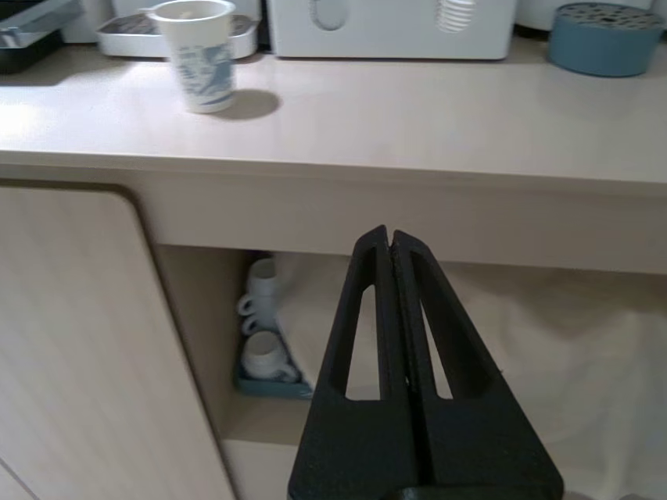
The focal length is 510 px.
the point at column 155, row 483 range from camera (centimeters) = 86
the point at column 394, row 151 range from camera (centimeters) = 44
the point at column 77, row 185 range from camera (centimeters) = 47
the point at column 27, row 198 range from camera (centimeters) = 48
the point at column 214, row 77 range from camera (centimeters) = 48
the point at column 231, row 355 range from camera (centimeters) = 80
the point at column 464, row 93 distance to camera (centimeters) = 53
